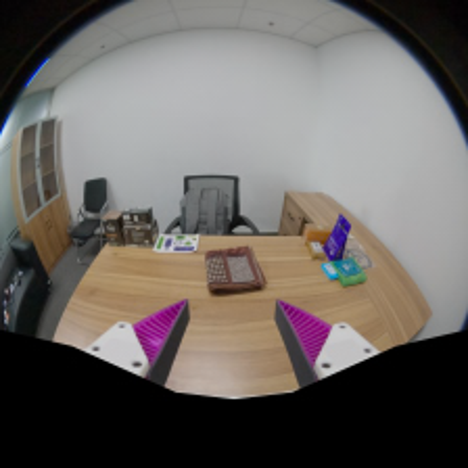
The physical width of the brown checkered towel comes out to 17.1cm.
The brown checkered towel is at a depth of 61.8cm.
